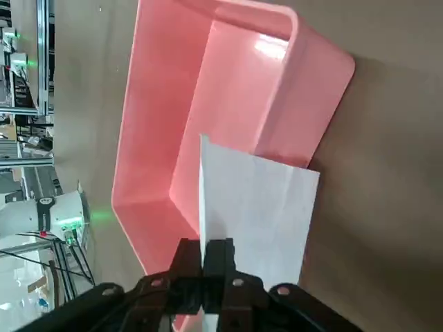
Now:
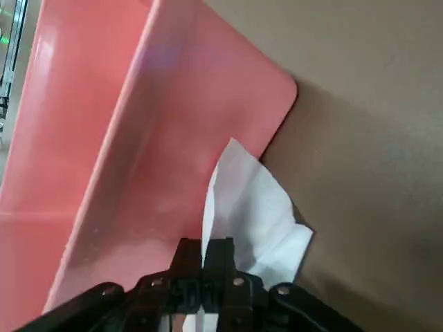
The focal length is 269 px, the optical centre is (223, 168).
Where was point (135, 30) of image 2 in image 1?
[197, 36]
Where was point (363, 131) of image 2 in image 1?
[411, 83]
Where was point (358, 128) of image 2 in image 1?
[407, 81]
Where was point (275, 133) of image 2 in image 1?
[342, 96]
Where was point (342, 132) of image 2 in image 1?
[395, 86]
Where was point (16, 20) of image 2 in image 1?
[40, 42]
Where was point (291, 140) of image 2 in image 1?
[356, 99]
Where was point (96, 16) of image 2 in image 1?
[170, 33]
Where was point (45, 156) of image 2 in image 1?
[141, 151]
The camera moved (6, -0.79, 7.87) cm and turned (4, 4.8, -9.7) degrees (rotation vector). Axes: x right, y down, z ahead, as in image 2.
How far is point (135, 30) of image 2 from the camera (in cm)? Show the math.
In image 1: (197, 36)
Lens distortion: small
With the camera's turn undone = (197, 36) rotated by (-4, -4.8, 9.7) degrees = (196, 53)
Disparity in x = 196 − 135 = 61 px
Pixels from centre = 196 − 223 = -27 px
Depth = (focal length × move right − pixels from centre × move ahead) / disparity = (269 × 6 − (-27) × 7.87) / 61 = (1614 − (-212.49)) / 61 = 1826.49 / 61 = 29.9 cm
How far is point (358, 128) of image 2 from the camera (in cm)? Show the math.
In image 1: (407, 81)
Lens distortion: small
With the camera's turn undone = (407, 81) rotated by (-4, -4.8, 9.7) degrees = (383, 133)
Disparity in x = 383 − 358 = 25 px
Pixels from centre = 383 − 223 = 160 px
Depth = (focal length × move right − pixels from centre × move ahead) / disparity = (269 × 6 − 160 × 7.87) / 25 = (1614 − 1259.2) / 25 = 354.8 / 25 = 14.2 cm
